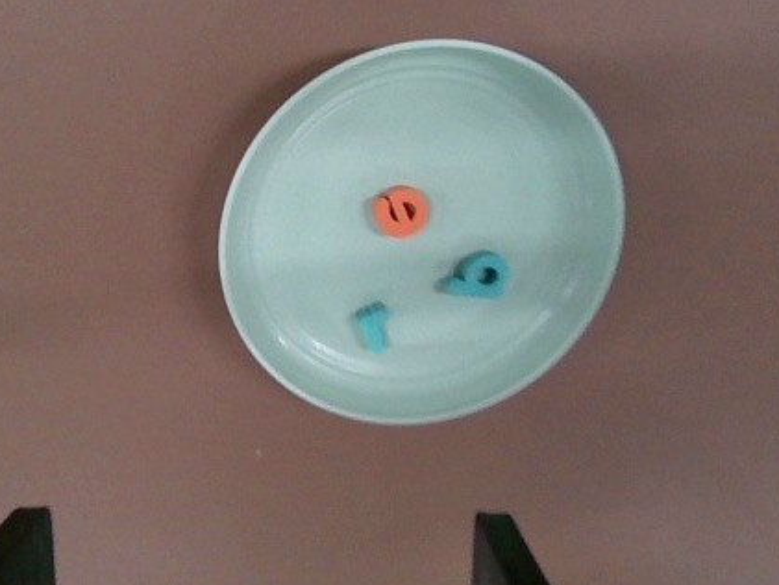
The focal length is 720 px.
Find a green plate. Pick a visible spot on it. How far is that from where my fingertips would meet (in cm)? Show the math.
Where the fingertips would meet: pixel (270, 528), depth ≈ 16.4 cm
Green plate: pixel (554, 136), depth ≈ 34.3 cm
Forward = object depth - fingertip depth = 34.3 - 16.4 = 17.9 cm
Right of the fingertips ≈ 12.4 cm
Down from the fingertips ≈ -12.3 cm
Total distance = √(forward² + right² + down²) = √(17.9² + 12.4² + (-12.3)²) = 25.0 cm
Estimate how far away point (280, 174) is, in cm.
34.0
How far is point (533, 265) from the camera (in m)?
0.376
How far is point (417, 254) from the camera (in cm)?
37.0
